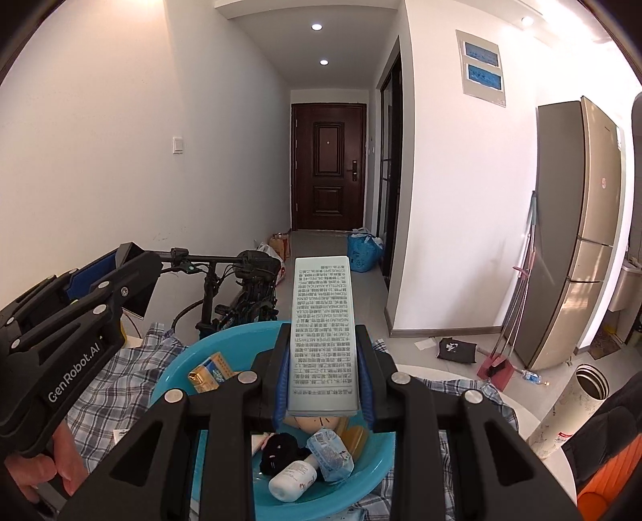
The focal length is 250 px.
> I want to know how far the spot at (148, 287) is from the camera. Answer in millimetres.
133
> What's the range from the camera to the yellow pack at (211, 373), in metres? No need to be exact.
0.32
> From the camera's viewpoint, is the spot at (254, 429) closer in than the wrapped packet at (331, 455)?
Yes.
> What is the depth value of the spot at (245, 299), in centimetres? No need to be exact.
124
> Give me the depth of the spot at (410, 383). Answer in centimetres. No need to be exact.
7
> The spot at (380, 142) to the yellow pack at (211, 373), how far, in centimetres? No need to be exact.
309
